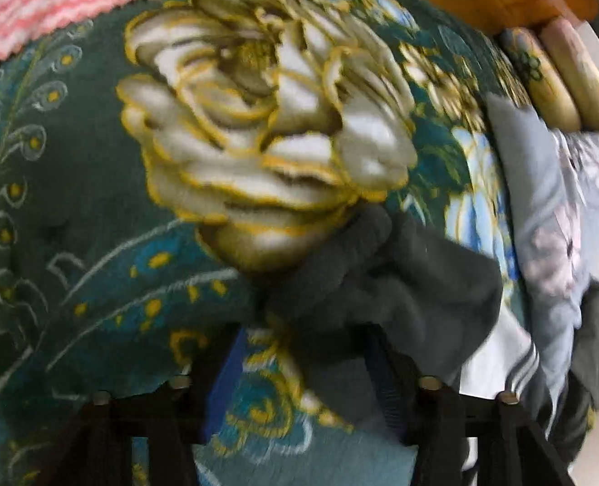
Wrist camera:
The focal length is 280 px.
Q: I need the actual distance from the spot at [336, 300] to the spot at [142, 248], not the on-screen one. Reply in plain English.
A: About 3.4 inches, straight-line.
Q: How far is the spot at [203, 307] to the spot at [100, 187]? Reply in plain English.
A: I get 2.6 inches.
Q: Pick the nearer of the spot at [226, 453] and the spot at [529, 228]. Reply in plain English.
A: The spot at [226, 453] sits closer.
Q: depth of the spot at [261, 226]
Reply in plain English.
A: The spot at [261, 226] sits about 4.8 inches away.
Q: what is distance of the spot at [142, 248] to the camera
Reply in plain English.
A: Somewhere near 3.8 inches.
